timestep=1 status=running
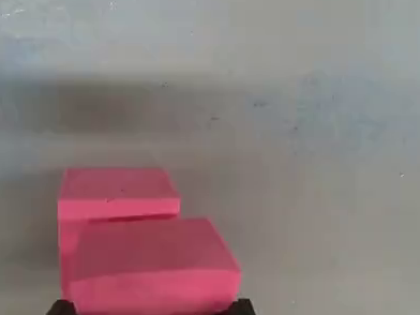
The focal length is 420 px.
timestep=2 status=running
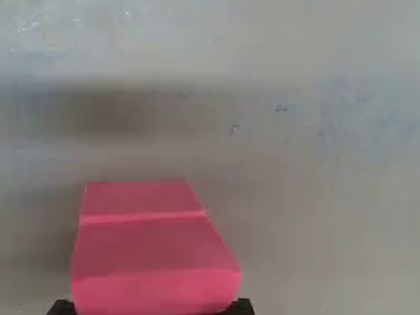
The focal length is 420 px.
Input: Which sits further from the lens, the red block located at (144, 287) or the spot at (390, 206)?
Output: spot at (390, 206)
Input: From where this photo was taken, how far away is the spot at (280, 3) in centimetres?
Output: 25.4
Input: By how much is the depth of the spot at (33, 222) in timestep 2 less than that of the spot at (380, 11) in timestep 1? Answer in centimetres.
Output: 4.1
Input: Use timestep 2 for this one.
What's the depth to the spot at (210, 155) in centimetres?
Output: 26.3
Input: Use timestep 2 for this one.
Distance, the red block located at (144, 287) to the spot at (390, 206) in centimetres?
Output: 22.7
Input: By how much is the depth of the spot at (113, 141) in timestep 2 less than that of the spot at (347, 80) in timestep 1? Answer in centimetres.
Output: 4.4
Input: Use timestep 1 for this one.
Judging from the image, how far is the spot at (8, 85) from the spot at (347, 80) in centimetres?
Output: 21.6
